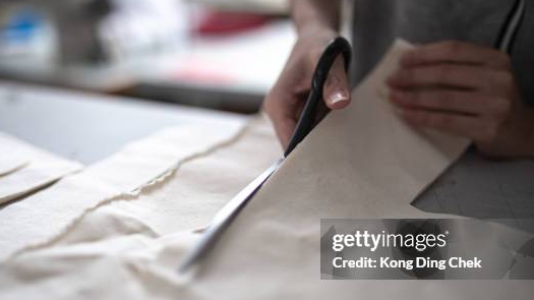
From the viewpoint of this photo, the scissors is 47.1 cm away.
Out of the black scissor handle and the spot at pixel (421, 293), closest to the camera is the spot at pixel (421, 293).
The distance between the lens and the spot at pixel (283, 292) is 36.9 cm.
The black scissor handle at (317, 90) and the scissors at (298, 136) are 3.8 cm apart.
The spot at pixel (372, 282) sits 37.8 cm from the camera.
